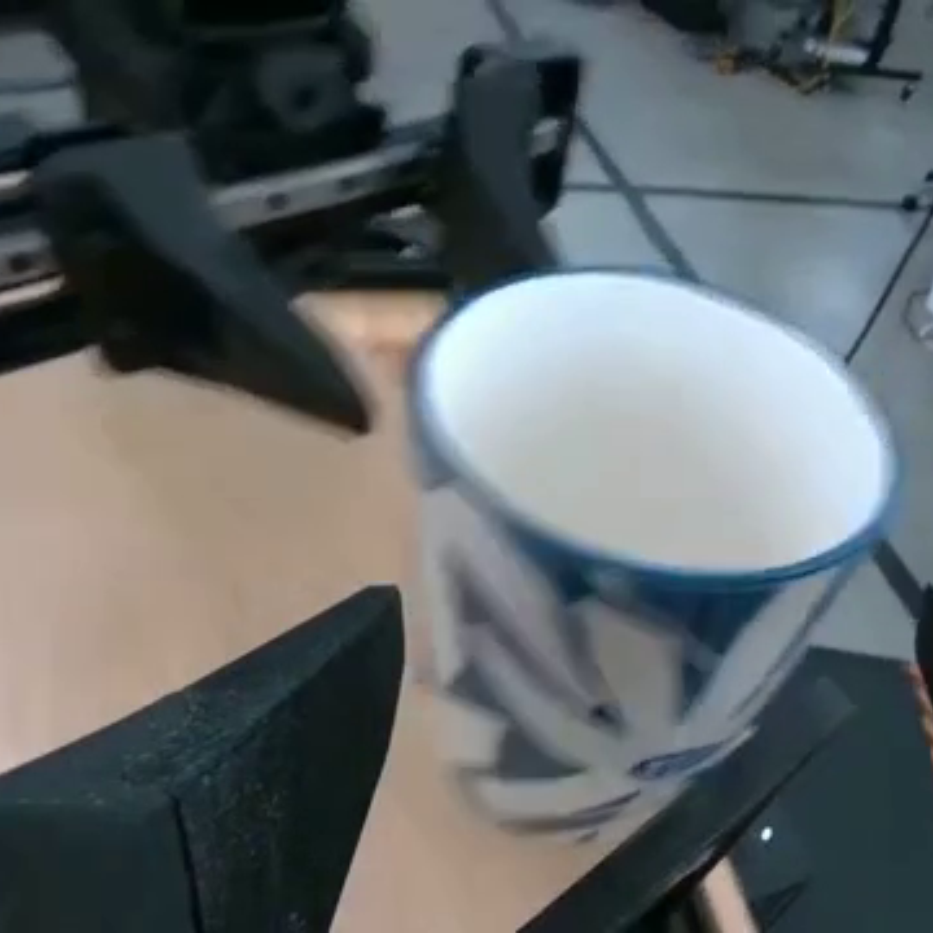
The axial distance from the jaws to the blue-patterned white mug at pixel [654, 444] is 0.04 metres.
